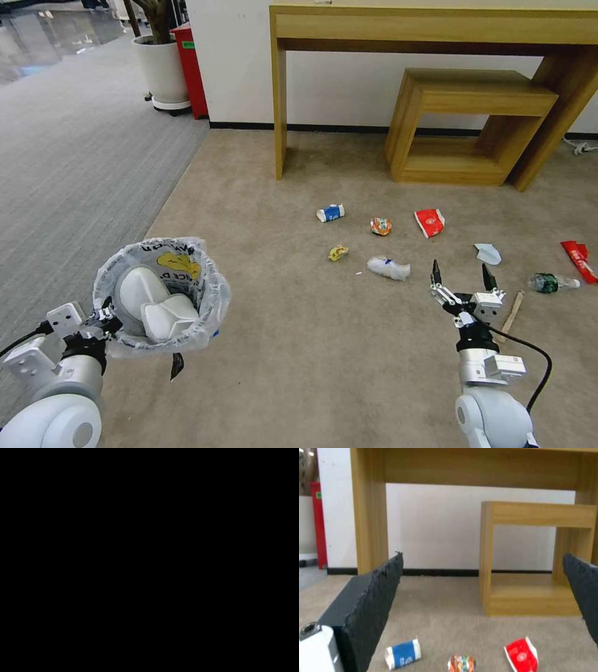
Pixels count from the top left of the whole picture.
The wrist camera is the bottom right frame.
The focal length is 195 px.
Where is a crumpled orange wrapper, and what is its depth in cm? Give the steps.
Position in the image: (461, 669)
Opposite edges: (448, 669), (474, 671)
Size in the image = sqrt((474 - 448)**2 + (671 - 669)**2) = 26 px
True size ~ 8.7 cm
Depth = focal length * true size / size in the image = 195 * 8.7 / 26 = 65.2 cm
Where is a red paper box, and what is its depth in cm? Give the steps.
Position in the image: (522, 659)
Opposite edges: (510, 666), (537, 653)
Size in the image = sqrt((537 - 510)**2 + (666 - 653)**2) = 30 px
True size ~ 10.2 cm
Depth = focal length * true size / size in the image = 195 * 10.2 / 30 = 66.3 cm
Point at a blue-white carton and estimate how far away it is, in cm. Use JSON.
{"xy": [403, 654], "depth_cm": 70.3}
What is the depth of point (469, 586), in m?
1.382
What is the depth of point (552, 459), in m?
1.197
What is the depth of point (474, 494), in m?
1.490
